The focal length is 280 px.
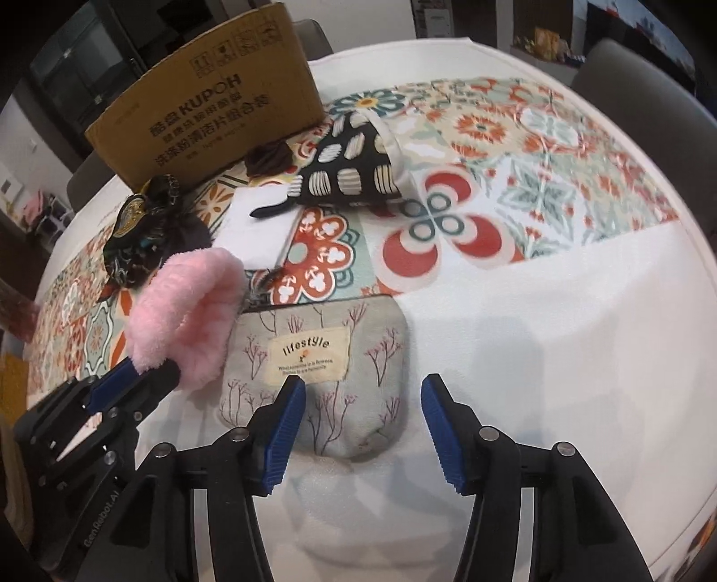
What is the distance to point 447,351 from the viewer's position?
0.136 metres

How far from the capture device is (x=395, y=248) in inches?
6.48

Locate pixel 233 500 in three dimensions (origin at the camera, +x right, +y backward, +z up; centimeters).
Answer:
(-3.2, -5.0, -4.7)

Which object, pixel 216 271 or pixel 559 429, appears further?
pixel 216 271

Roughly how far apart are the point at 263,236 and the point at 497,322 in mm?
164

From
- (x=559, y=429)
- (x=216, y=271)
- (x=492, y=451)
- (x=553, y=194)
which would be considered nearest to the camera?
(x=492, y=451)

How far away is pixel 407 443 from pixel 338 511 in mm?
52

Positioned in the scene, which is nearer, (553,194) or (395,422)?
(395,422)

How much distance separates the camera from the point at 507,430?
0.114 meters

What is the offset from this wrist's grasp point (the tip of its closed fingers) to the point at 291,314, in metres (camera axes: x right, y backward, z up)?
(-0.041, -0.020, 0.033)

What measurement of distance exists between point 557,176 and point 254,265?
247 mm

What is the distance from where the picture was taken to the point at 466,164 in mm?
185

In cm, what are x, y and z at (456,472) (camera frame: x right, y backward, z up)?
(2.8, -6.8, -4.9)

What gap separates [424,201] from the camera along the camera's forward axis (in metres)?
0.176

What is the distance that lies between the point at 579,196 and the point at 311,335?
0.733ft

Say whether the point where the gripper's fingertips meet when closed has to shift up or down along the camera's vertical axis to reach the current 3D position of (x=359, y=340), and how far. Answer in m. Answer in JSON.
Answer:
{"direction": "up", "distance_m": 0.021}

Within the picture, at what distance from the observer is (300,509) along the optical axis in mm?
116

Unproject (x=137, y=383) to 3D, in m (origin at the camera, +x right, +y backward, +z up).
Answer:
(-0.111, -0.099, -0.037)

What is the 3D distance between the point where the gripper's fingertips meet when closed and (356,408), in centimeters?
1.5

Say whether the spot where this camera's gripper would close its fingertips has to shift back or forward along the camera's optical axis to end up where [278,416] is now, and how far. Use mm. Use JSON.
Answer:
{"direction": "back", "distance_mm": 41}

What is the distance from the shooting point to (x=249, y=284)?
17.5 centimetres

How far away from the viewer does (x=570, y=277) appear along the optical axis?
0.135 metres

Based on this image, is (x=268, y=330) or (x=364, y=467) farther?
(x=268, y=330)

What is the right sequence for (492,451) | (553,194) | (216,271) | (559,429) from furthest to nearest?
(553,194) → (216,271) → (559,429) → (492,451)

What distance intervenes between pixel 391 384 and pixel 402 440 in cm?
3.0

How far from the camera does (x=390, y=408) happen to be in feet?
0.388

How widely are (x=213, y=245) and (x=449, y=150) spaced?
21.1 cm
